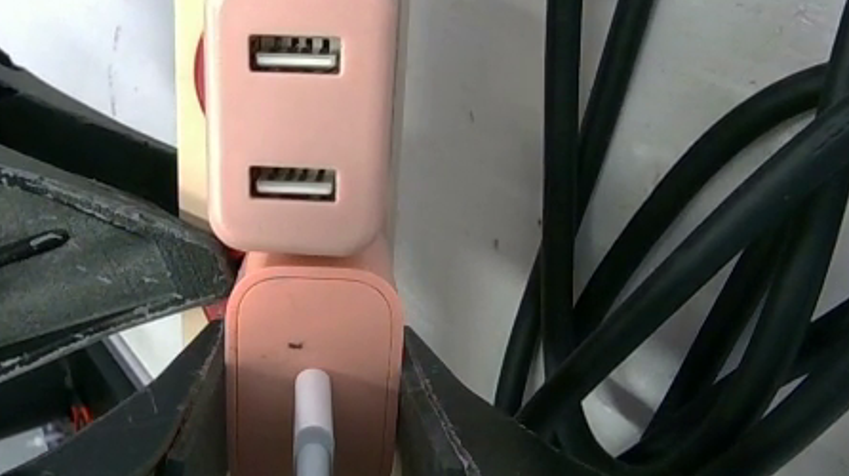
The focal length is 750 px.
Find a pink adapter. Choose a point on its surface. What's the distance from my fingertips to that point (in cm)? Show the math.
Where the fingertips would meet: pixel (314, 342), depth: about 14.9 cm
Pink adapter: pixel (299, 39), depth: about 10.6 cm
Ahead = object depth - fingertip depth = 10.6 - 14.9 = -4.3 cm
Right of the fingertips: about -0.2 cm
Down from the fingertips: about -4.8 cm
Straight-line distance = sqrt(ahead^2 + right^2 + down^2) = sqrt((-4.3)^2 + (-0.2)^2 + (-4.8)^2) = 6.4 cm
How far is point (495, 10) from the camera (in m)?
0.18
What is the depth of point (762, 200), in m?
0.12
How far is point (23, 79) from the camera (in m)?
0.19
